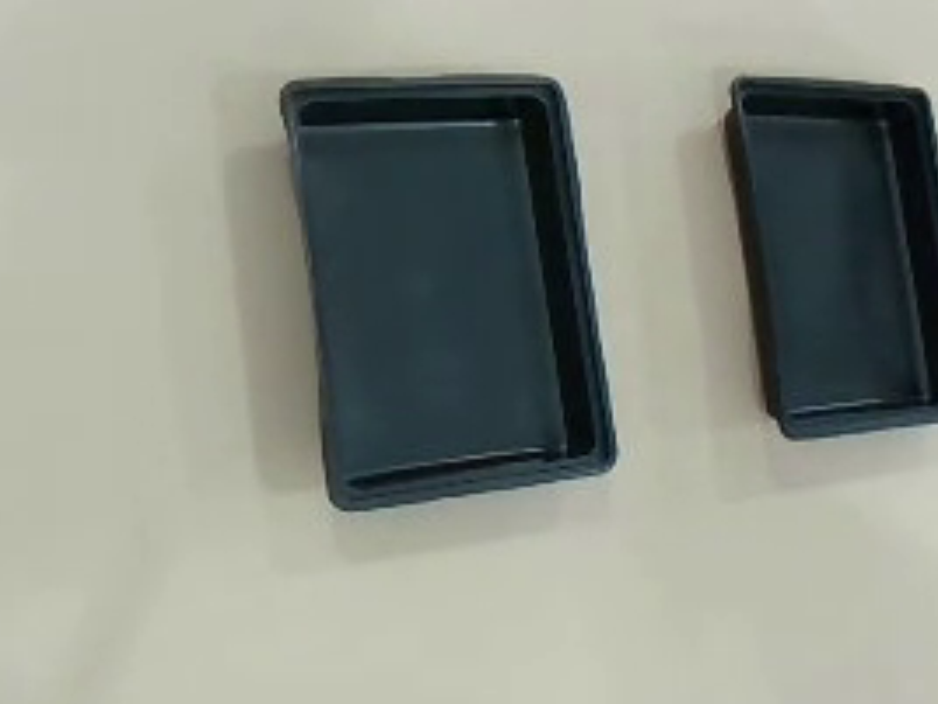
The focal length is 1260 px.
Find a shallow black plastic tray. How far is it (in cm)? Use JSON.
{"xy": [463, 387], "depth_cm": 58.8}
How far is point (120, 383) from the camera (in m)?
0.53
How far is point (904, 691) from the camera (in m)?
0.68
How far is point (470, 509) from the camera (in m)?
0.59
